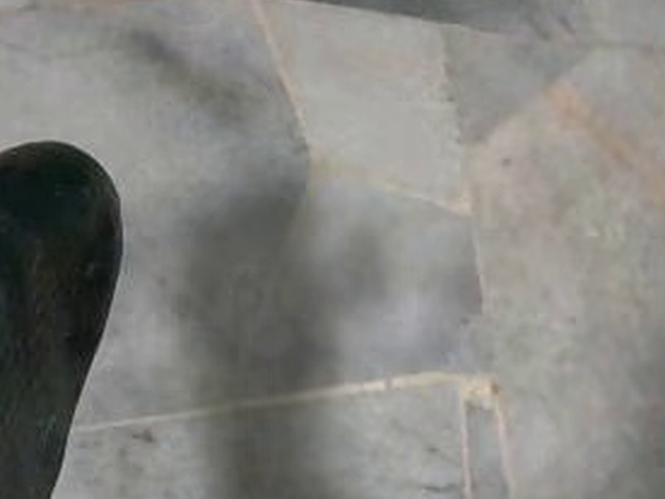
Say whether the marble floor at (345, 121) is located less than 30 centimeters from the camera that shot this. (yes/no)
no
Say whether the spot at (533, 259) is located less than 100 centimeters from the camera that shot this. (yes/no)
yes
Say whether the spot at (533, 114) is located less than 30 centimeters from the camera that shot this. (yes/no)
no
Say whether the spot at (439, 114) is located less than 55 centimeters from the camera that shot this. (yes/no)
no
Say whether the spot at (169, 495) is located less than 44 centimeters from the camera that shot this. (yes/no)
no
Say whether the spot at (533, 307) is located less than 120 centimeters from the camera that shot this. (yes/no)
yes
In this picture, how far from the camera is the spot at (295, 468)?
68.3 centimeters
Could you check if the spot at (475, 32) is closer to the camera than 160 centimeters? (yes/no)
yes
